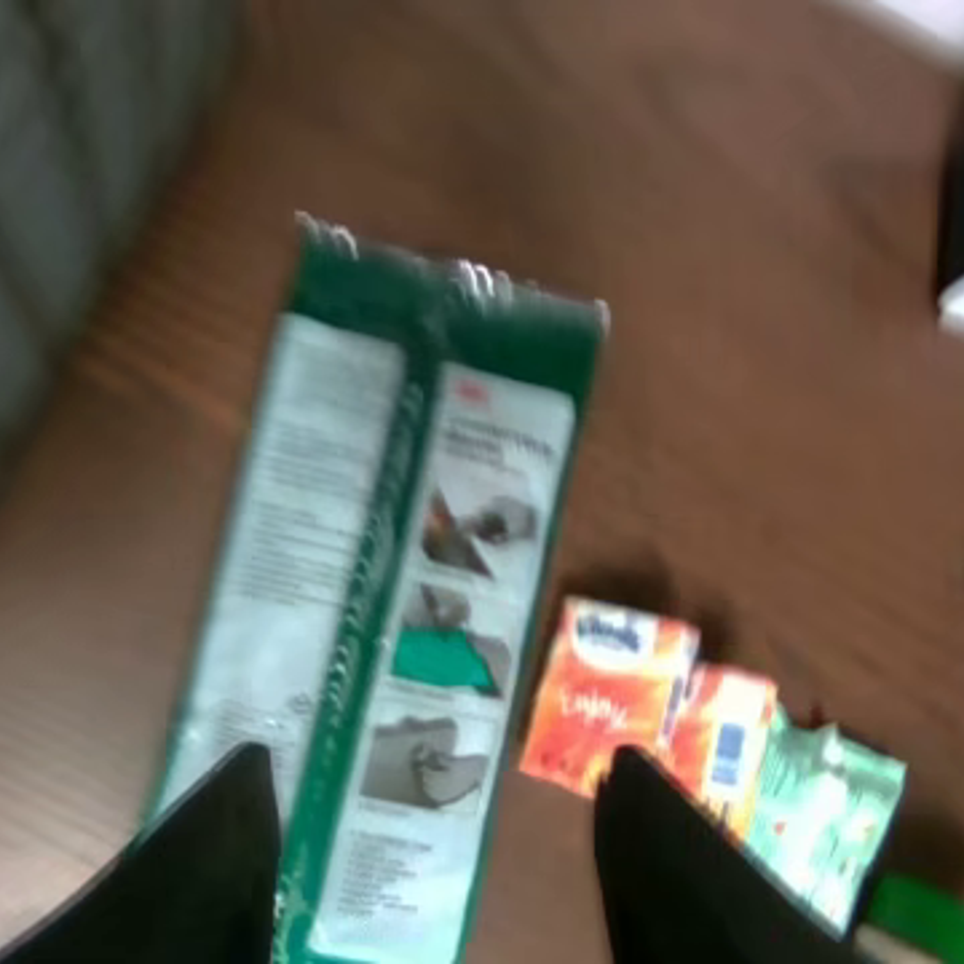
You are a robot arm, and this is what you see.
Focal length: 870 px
**Question:** You're trying to reach the orange packet @ (622, 654). Move left or right?
**Answer:** right

**Question:** How much approach distance remains between the fingertips and the package @ (432, 360)? (Unit: cm)
**Answer:** 29.3 centimeters

**Question:** Need the left-right offset of the package @ (432, 360) wrt the fingertips. (Unit: cm)
**Answer:** right: 0.1 centimeters

**Question:** How far should I advance the hand so its fingertips are level with the orange packet @ (622, 654)? (Unit: cm)
**Answer:** 21.8 centimeters

